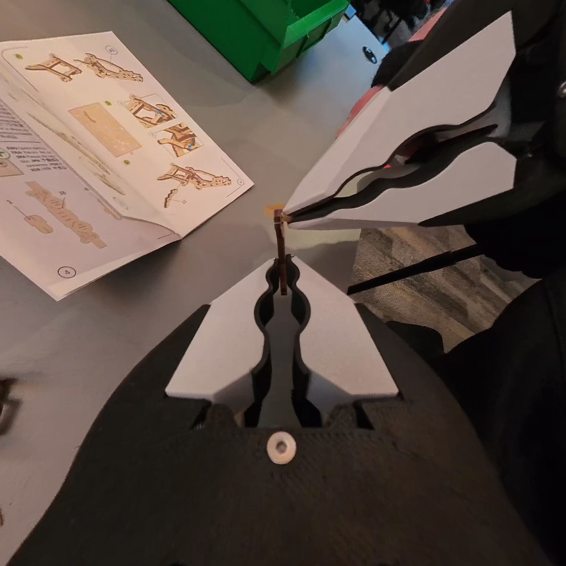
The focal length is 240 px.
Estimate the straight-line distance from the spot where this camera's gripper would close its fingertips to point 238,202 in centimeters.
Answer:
9.1

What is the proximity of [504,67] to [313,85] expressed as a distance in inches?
11.61

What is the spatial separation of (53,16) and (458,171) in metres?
0.30

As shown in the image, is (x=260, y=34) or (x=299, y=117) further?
(x=299, y=117)

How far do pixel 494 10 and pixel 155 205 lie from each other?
0.627 feet

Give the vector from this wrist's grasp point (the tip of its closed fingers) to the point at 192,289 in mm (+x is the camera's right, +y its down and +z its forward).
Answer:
(-66, 21, 21)

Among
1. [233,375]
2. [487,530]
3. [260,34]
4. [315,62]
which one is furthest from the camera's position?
[315,62]

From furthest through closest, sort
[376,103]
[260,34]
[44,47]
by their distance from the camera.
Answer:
[260,34]
[44,47]
[376,103]

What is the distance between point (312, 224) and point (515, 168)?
3.52 inches

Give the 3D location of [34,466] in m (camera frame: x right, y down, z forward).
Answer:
(-0.121, 0.089, 0.116)

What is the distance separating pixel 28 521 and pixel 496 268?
2.80 meters

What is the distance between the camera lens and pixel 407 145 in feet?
0.45

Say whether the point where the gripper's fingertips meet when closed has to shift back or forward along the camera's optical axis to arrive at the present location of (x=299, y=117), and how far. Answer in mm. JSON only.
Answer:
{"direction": "forward", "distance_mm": 131}

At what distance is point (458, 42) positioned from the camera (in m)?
0.08

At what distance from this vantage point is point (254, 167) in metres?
0.23

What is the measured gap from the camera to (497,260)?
0.29 meters

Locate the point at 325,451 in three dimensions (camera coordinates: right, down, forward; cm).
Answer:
(0.9, 3.4, 4.9)

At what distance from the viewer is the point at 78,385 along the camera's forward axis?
0.13 m

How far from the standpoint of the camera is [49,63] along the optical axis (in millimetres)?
165

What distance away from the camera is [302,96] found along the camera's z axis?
0.30 meters

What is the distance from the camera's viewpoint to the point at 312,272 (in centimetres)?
11.4

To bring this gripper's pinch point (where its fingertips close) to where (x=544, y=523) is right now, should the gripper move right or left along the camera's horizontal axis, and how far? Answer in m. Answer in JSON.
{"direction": "right", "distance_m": 0.124}

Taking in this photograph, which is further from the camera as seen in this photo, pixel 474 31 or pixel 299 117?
pixel 299 117

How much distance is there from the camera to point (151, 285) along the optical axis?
161mm

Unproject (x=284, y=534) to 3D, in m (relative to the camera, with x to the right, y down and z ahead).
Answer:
(0.000, 0.041, 0.039)

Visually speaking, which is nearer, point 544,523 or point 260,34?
point 544,523

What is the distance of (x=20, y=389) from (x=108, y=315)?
0.05 m
